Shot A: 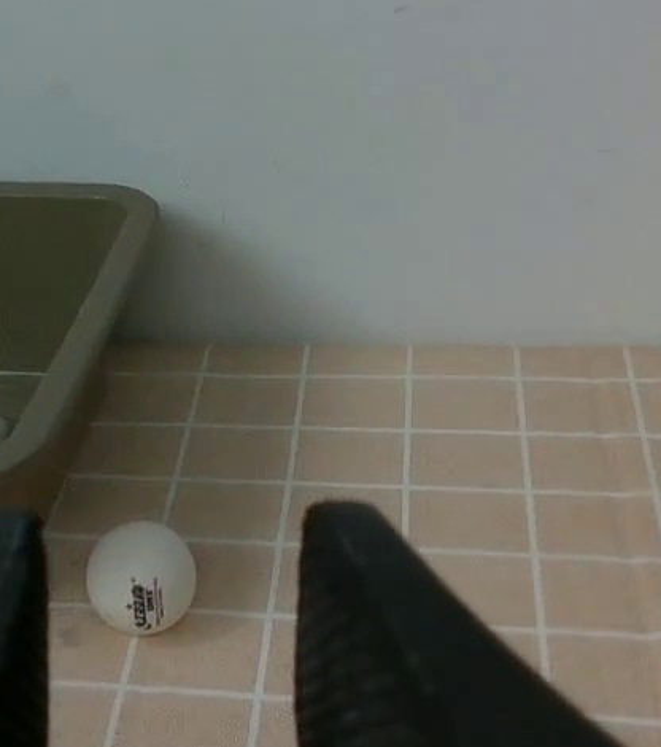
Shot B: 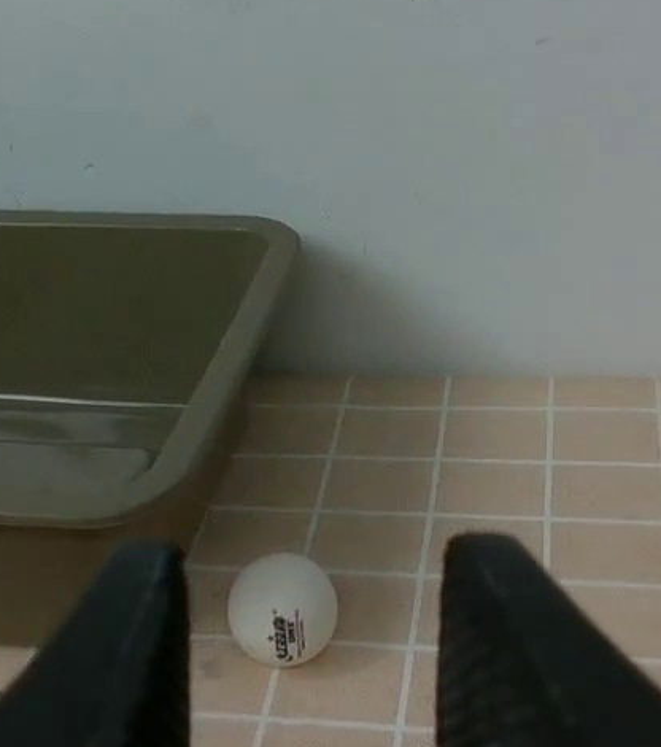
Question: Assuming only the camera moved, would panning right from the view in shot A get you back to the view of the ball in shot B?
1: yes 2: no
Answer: 2

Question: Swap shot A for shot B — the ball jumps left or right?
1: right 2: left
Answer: 1

